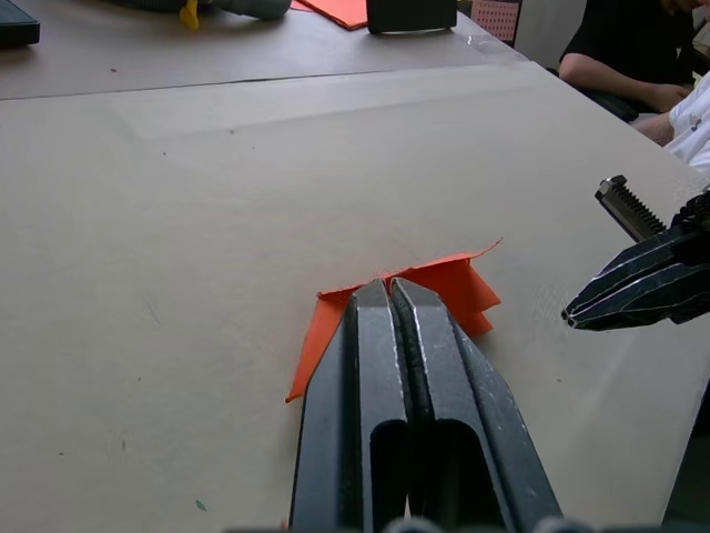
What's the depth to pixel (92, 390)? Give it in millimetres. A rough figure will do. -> 169 millimetres
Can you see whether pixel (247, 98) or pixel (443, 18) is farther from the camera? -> Pixel (443, 18)
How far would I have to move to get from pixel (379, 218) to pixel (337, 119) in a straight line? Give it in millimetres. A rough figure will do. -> 117 millimetres
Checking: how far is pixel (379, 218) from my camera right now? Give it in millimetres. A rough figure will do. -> 297 millimetres
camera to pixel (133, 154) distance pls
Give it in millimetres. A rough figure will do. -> 268 millimetres
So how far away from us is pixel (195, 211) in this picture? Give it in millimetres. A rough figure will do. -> 252 millimetres
